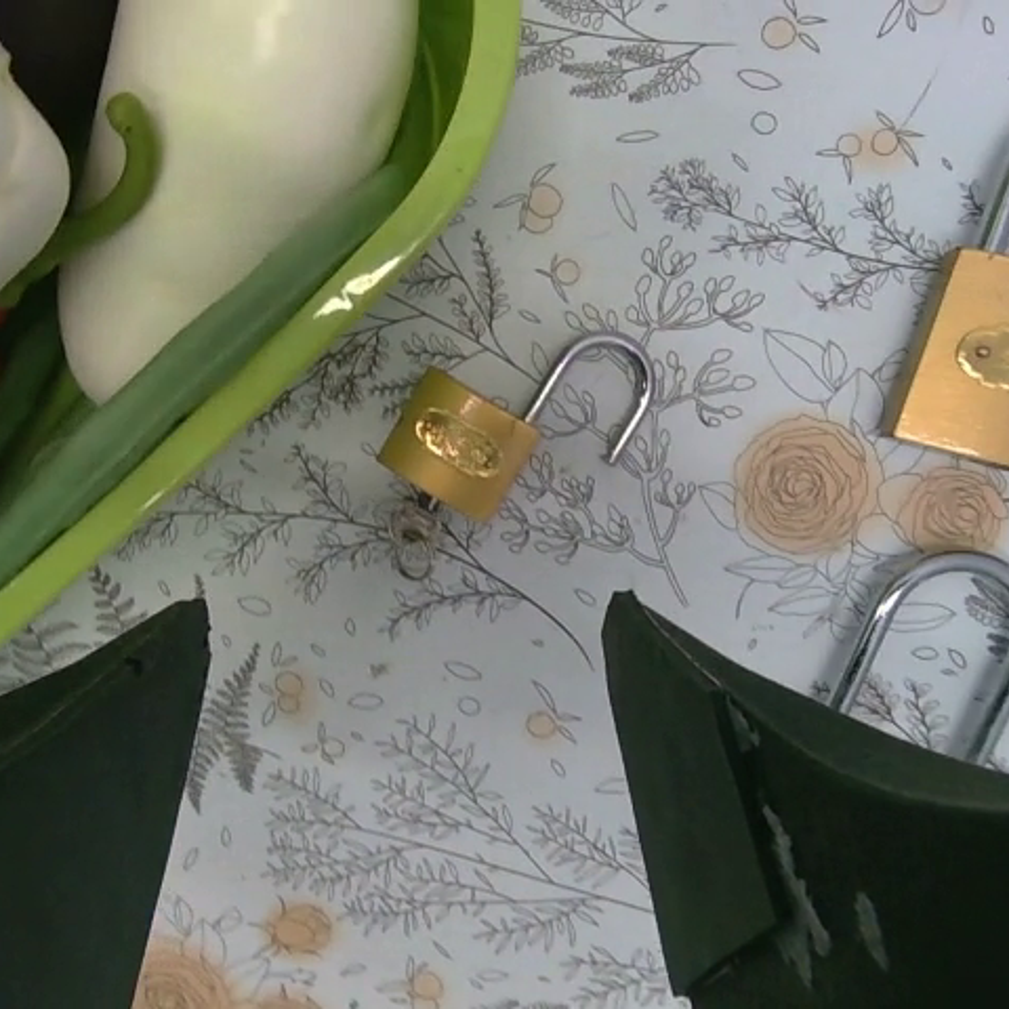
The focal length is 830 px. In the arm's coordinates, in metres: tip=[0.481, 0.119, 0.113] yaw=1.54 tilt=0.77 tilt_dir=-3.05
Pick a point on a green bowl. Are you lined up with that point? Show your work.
Green bowl: at (467, 36)
Where the gripper would land if it went straight down: (449, 544)
Gap right in the image ≈ 0.009 m
Gap up in the image ≈ 0.107 m
Image right, in the arm's axes = (cos(yaw), sin(yaw)) = (cos(1.54), sin(1.54)) = (0.031, 1.000)
Image up, in the arm's axes = (-sin(yaw), cos(yaw)) = (-1.000, 0.031)
Move = gap right × image right + gap up × image up = 0.009 × (0.031, 1.000) + 0.107 × (-1.000, 0.031) = (-0.107, 0.012) m
Goal = tip + move = (0.481, 0.119) + (-0.107, 0.012) = (0.374, 0.131) m
Length of the move = √((-0.107)² + 0.012²) = 0.108 m
Lined up (within 0.02 m)? 0.108 ≥ 0.02, so no
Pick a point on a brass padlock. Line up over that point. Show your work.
Brass padlock: at (991, 389)
Where the gripper would land if it went straight down: (449, 544)
Gap right in the image ≈ 0.140 m
Gap up in the image ≈ 0.045 m
Image right, in the arm's axes = (cos(yaw), sin(yaw)) = (cos(1.54), sin(1.54)) = (0.031, 1.000)
Image up, in the arm's axes = (-sin(yaw), cos(yaw)) = (-1.000, 0.031)
Move = gap right × image right + gap up × image up = 0.140 × (0.031, 1.000) + 0.045 × (-1.000, 0.031) = (-0.041, 0.141) m
Goal = tip + move = (0.481, 0.119) + (-0.041, 0.141) = (0.440, 0.260) m
Length of the move = √((-0.041)² + 0.141²) = 0.147 m
Lined up already (within 0.02 m)? 0.147 ≥ 0.02, so no
